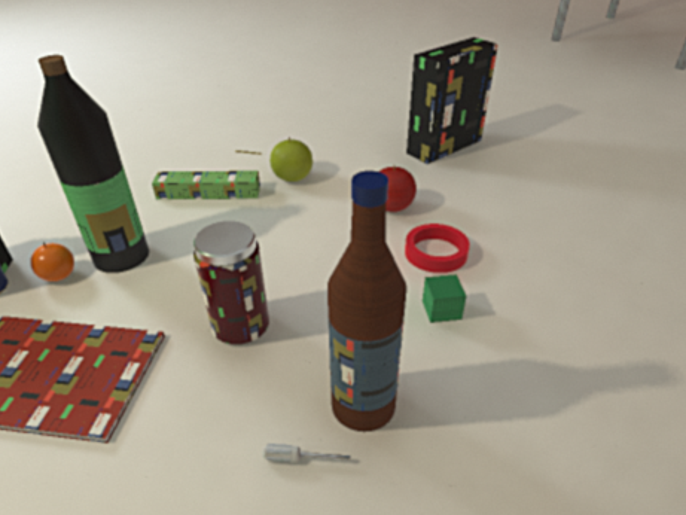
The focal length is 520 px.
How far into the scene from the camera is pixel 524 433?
576 mm

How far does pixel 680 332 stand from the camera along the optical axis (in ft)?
2.29

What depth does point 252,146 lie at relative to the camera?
114.0 cm

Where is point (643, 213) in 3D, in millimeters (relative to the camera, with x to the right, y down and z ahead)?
(525, -76, 921)

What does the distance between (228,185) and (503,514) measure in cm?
69.6

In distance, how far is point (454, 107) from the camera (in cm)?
103.4

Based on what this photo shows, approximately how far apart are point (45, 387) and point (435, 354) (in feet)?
1.59

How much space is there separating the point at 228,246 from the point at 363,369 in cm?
21.8

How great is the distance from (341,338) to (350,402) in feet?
0.31

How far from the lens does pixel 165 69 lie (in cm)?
154.4

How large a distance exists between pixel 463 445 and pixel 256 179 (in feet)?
1.98

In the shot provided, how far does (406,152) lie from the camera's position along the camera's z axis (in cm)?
110.2

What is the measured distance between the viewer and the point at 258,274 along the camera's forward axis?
63.5 centimetres

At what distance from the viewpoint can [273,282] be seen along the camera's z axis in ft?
2.57

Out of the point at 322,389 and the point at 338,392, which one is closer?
the point at 338,392

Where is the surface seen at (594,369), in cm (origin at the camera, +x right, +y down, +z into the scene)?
(31.3, 14.1, 64.7)

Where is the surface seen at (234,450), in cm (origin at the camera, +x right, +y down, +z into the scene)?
(-12.0, 21.2, 56.1)

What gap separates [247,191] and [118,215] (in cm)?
26.4

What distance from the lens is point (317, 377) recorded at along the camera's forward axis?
640 mm
